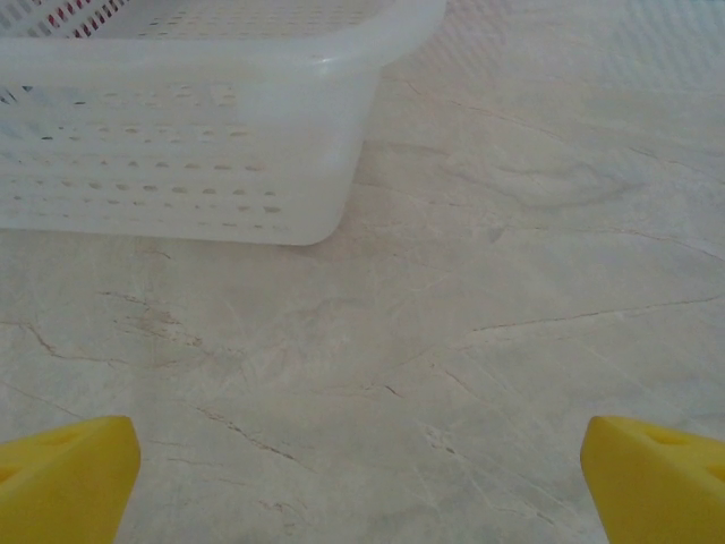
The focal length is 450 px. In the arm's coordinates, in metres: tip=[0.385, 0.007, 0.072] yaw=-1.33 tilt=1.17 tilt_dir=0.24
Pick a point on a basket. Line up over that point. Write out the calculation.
Basket: pixel (181, 136)
Going straight down, the gripper lands at: (361, 507)
Gap right in the picture ~ -0.048 m
Gap up in the picture ~ 0.074 m
Picture right, in the arm's axes = (cos(yaw), sin(yaw)) = (cos(-1.33), sin(-1.33)) = (0.238, -0.971)
Picture up, in the arm's axes = (-sin(yaw), cos(yaw)) = (0.971, 0.238)
Move = gap right * picture right + gap up * picture up = -0.048 * (0.238, -0.971) + 0.074 * (0.971, 0.238) = (0.060, 0.064) m
Target = tip + move = (0.385, 0.007) + (0.060, 0.064) = (0.445, 0.071) m
Distance to move = sqrt(0.060**2 + 0.064**2) = 0.088 m
Lined up before the move (within 0.02 m)? 0.088 >= 0.02, so no
